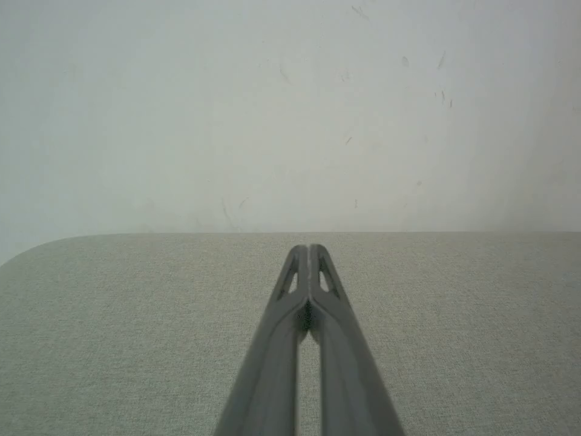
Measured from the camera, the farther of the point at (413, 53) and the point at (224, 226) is the point at (224, 226).
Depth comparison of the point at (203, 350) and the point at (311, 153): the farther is the point at (311, 153).
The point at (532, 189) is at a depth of 58 cm.
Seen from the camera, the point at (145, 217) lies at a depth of 61 cm.
